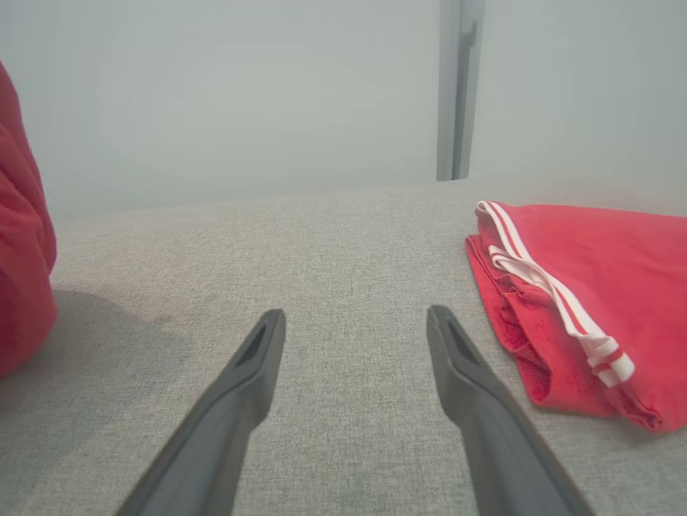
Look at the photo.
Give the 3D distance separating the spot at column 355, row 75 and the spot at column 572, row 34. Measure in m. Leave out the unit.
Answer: 0.371
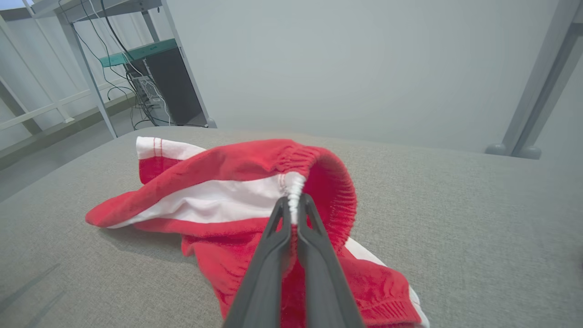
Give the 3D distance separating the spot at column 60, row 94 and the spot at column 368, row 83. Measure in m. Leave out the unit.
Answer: 2.136
